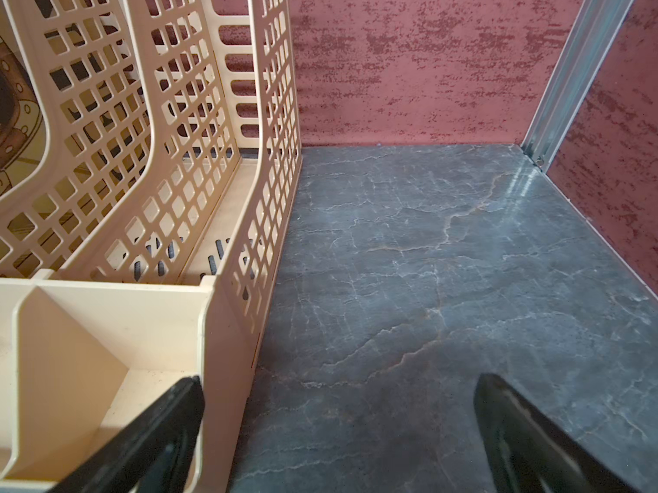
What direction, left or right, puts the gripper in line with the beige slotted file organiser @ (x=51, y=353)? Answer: left
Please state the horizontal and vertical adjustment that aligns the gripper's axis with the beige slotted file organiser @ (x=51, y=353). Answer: left 14.1 cm, down 2.8 cm
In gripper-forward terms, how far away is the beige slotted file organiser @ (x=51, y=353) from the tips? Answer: 4.0 cm
